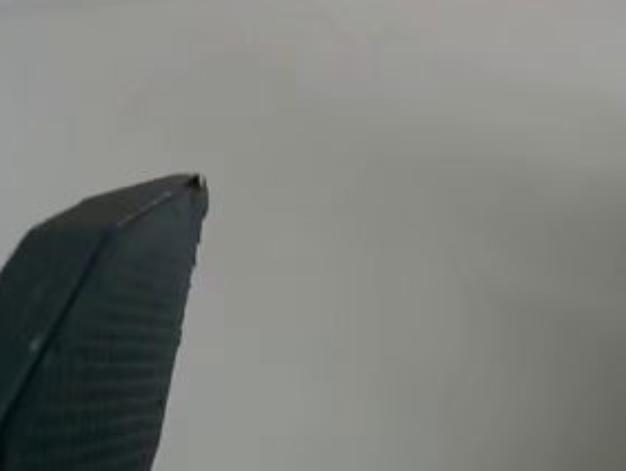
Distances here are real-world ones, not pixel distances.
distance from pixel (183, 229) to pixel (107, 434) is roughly 1.1in
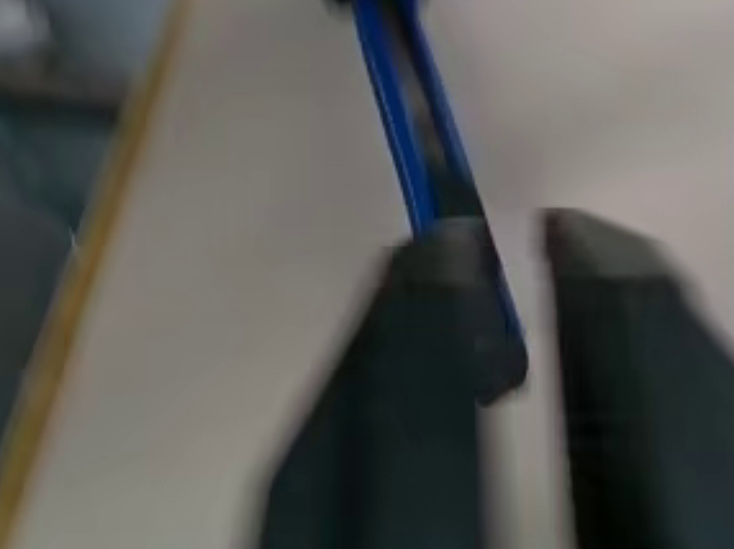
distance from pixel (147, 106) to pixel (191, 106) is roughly 0.3in
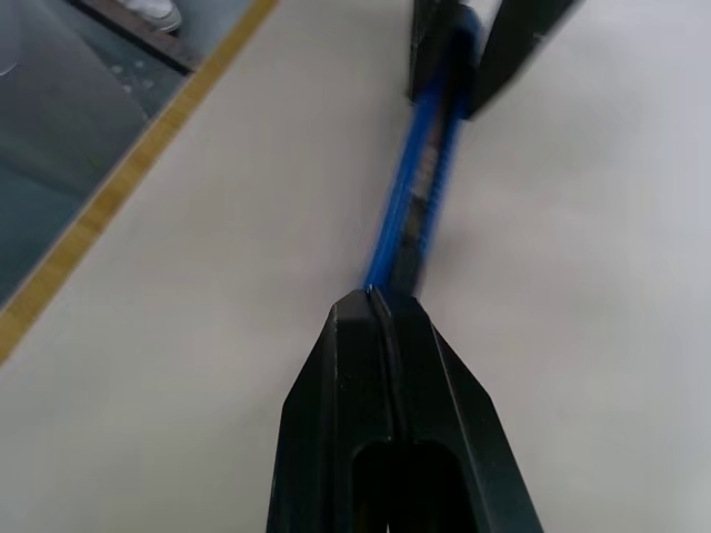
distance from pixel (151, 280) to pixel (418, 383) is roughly 2.5in
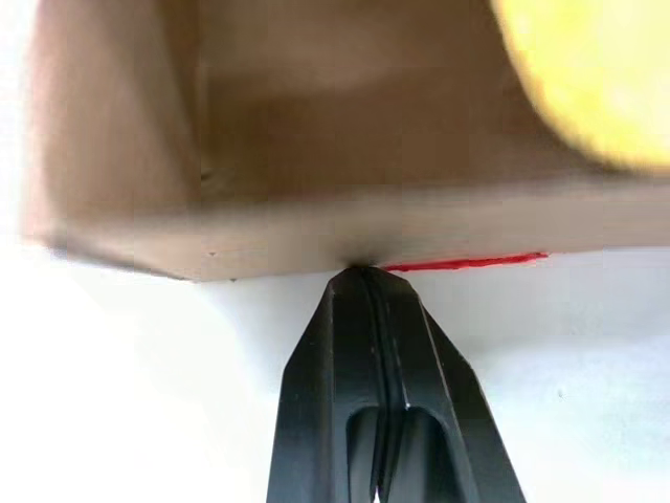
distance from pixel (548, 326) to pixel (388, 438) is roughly 2.4in
